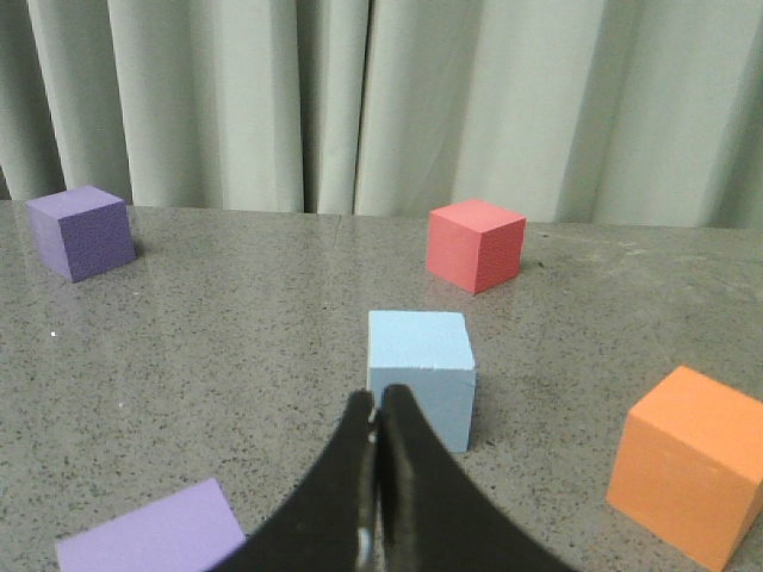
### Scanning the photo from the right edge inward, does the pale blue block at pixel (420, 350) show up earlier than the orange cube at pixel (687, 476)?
no

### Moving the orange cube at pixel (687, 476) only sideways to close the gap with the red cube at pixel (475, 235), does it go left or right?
left

